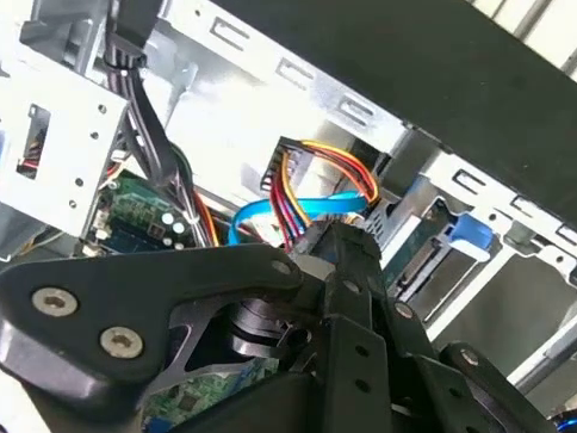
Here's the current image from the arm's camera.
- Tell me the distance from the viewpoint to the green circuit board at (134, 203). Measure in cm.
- 33.7cm.
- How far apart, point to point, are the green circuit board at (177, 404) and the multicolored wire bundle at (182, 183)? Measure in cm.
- 25.6cm.
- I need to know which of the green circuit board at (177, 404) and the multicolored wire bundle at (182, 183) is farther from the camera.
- The green circuit board.
